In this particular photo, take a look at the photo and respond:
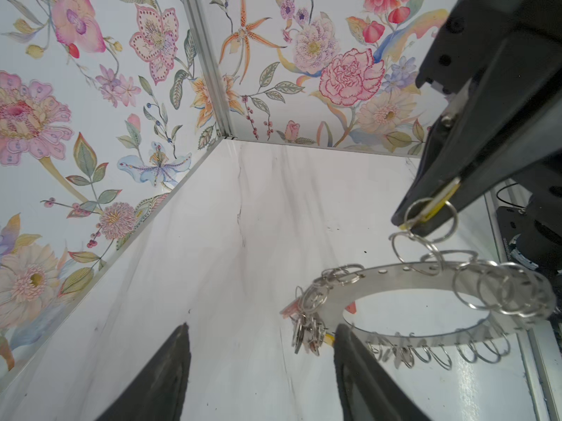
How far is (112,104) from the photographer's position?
498 millimetres

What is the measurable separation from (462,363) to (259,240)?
1.171 ft

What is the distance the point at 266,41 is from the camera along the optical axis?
2.066 ft

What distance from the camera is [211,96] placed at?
77.7cm

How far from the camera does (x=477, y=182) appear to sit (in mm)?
101

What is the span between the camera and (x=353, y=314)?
392 mm

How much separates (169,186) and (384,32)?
2.172ft

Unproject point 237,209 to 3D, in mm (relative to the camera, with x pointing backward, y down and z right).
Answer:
(-575, -3, -111)

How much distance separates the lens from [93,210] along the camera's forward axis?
1.639 ft

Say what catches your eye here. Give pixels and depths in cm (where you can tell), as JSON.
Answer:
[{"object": "yellow-tagged key", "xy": [439, 200], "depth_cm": 10.3}, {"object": "disc", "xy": [403, 277]}]

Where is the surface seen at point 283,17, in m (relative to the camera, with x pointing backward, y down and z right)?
(-0.582, -0.453, 0.003)

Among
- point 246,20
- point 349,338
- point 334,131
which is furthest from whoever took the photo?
point 334,131

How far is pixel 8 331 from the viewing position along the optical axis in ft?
1.27

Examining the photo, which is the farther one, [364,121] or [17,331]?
[364,121]

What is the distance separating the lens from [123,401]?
5.8 cm

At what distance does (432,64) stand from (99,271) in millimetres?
667

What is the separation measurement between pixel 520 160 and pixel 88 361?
0.56 meters
